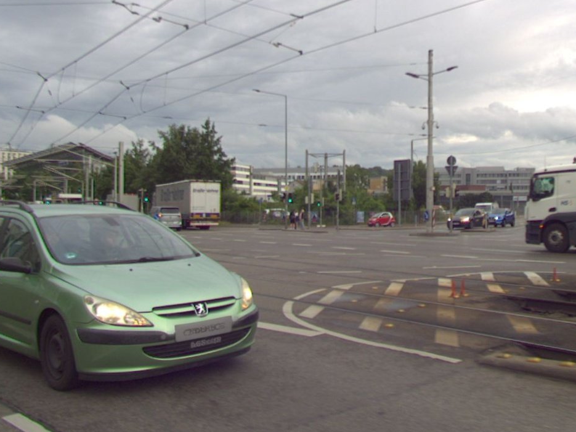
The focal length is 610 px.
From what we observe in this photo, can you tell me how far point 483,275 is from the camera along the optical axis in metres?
13.6

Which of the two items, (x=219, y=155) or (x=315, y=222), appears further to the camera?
(x=219, y=155)

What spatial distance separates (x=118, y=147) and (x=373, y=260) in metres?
42.0

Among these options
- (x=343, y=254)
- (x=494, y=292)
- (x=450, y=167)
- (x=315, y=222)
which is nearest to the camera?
(x=494, y=292)

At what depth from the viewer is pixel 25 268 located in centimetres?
602

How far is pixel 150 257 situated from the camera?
7114 mm

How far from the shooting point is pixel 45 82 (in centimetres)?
2661

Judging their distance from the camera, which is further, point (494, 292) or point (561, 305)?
point (494, 292)

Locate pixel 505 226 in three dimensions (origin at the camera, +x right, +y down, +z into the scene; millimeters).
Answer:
(18622, 906, 50845)

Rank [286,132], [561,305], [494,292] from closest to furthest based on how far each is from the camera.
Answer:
[561,305], [494,292], [286,132]

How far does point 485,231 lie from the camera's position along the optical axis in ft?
136

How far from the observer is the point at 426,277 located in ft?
46.0

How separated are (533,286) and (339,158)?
192ft

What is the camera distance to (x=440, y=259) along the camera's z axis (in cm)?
1935

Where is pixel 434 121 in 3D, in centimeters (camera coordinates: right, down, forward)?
(863, -541, 3541)

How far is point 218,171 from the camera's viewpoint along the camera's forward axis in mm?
75358

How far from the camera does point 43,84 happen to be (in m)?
26.6

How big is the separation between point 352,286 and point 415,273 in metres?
2.80

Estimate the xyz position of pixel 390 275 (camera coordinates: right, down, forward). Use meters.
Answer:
(2.52, 1.41, 14.82)

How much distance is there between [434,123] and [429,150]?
1.57 m

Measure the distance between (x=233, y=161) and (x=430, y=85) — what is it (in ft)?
143

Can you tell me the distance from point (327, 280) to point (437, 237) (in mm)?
21654

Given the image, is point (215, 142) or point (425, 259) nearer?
point (425, 259)
